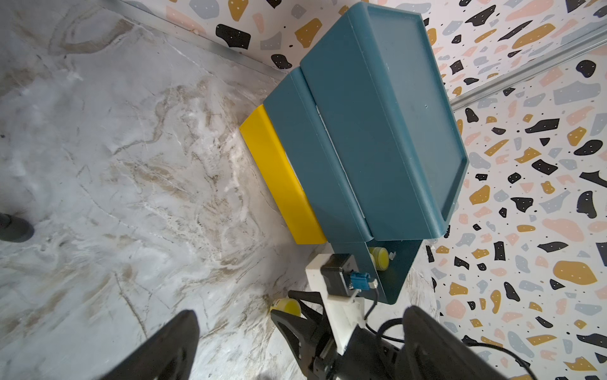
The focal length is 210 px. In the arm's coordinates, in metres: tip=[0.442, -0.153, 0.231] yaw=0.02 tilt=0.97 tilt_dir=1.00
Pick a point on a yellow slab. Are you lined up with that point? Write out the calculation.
Yellow slab: pixel (258, 131)
Spot straight below the gripper: (187, 286)
Offset right in the picture ≈ 0.050 m
Offset up in the picture ≈ 0.189 m
Picture right, in the arm's axes = (cos(yaw), sin(yaw)) = (cos(0.02), sin(0.02)) = (1.000, 0.020)
Picture up, in the arm's axes = (-sin(yaw), cos(yaw)) = (-0.020, 1.000)
Move = offset right × picture right + offset up × picture up = 0.050 × (1.000, 0.020) + 0.189 × (-0.020, 1.000) = (0.046, 0.190) m
Target = tip + move = (0.442, -0.153) + (0.046, 0.190) = (0.488, 0.037) m
Length of the move = √(0.046² + 0.190²) = 0.195 m
Lined up (within 0.02 m)? 0.195 ≥ 0.02, so no
